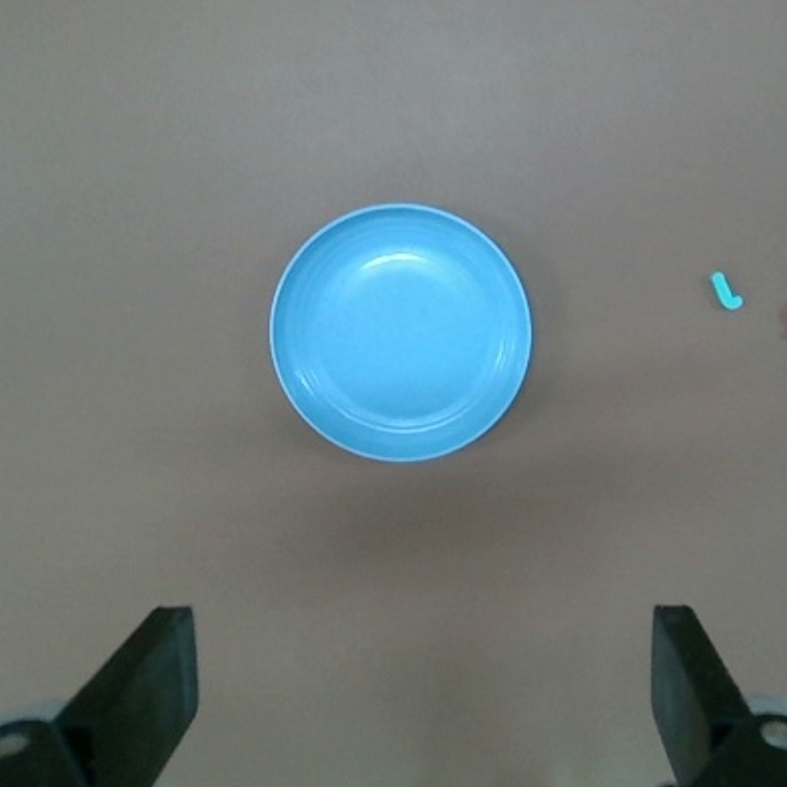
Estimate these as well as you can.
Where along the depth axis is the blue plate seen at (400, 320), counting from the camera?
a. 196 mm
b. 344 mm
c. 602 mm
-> c.
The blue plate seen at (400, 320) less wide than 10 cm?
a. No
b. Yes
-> a.
